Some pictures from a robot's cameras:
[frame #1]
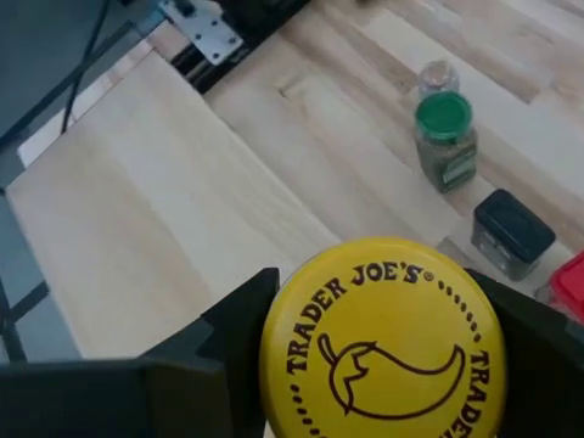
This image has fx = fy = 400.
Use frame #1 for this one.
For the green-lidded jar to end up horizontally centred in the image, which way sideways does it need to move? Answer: left
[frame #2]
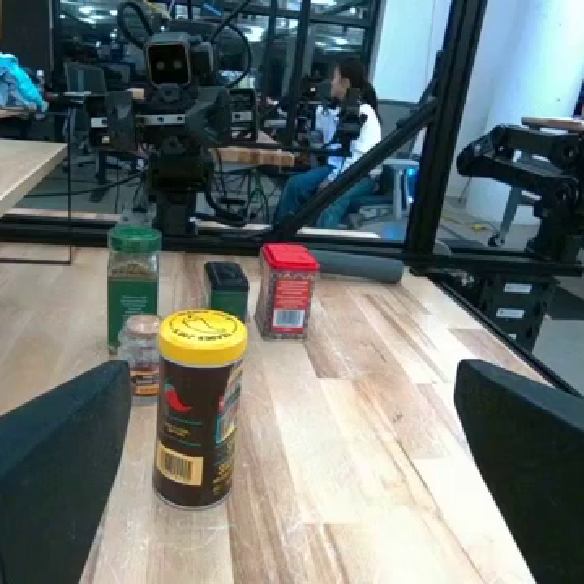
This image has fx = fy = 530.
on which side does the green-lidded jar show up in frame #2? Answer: left
